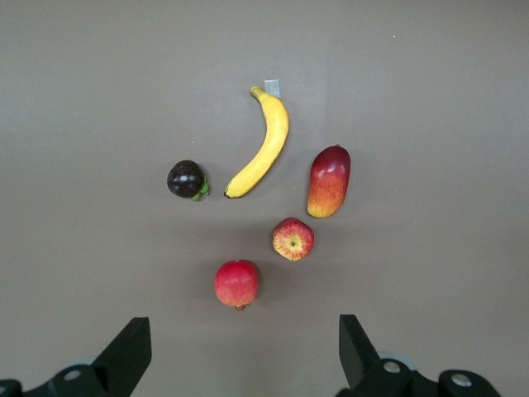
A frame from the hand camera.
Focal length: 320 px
**Question:** Along the approach direction, how far must the gripper still advance to reach the red pomegranate at x=237, y=284?
(A) 0.727 meters
(B) 0.361 meters
**Answer:** B

**Question:** Relative move from jaws to the dark purple fruit at x=186, y=179?
(A) right: 0.121 meters, down: 0.068 meters, forward: 0.362 meters
(B) right: 0.121 meters, up: 0.068 meters, forward: 0.362 meters
(C) left: 0.121 meters, up: 0.068 meters, forward: 0.362 meters
(D) left: 0.121 meters, down: 0.068 meters, forward: 0.362 meters
**Answer:** C

**Question:** With respect to the gripper, is the apple at x=293, y=238 located on the left or on the right?
(A) left
(B) right
**Answer:** B

**Question:** In the wrist view, how should the gripper be shifted to sit in line with the red-yellow mango at x=330, y=181?
(A) left: 0.109 meters, up: 0.064 meters
(B) right: 0.109 meters, down: 0.064 meters
(C) left: 0.109 meters, down: 0.064 meters
(D) right: 0.109 meters, up: 0.064 meters
**Answer:** D

**Question:** Is the red pomegranate at x=237, y=284 further left than the gripper is?
(A) Yes
(B) No
**Answer:** A

**Question:** What is the current distance between the fingertips and the long yellow banana at x=265, y=146?
(A) 0.388 meters
(B) 0.556 meters
(C) 1.141 meters
(D) 0.796 meters
**Answer:** A

**Question:** How deep is the apple at x=293, y=238 relative to the fingertips, in the gripper's pointing direction?
(A) 0.354 meters
(B) 0.074 meters
(C) 0.125 meters
(D) 0.210 meters
**Answer:** A

